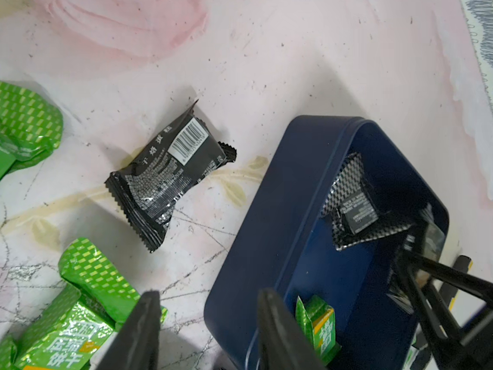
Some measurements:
Operator: Exchanging the green cookie packet at <47, 361> with the black packet at <182, 154>, does the black packet at <182, 154> travel toward the image's right or left side?
Robot: left
Operator: If the black packet at <182, 154> were pushed straight toward the green cookie packet at <47, 361>, which way would it move from the camera's view, left or right?
Robot: left
